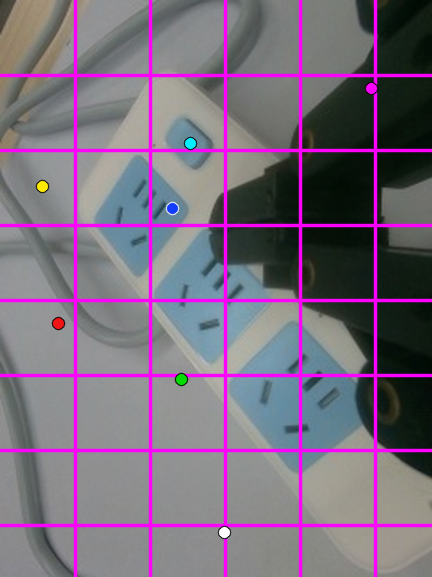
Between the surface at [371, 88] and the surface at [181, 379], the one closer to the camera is the surface at [371, 88].
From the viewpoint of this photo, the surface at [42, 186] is 21.6 cm away.
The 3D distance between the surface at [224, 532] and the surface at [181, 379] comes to 6.5 cm.
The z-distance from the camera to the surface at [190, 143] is 13.2 cm.
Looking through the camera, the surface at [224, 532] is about 16.9 cm away.
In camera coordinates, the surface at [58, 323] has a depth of 21.6 cm.
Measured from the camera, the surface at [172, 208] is 13.8 cm away.
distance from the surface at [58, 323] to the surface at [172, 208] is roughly 11.6 cm
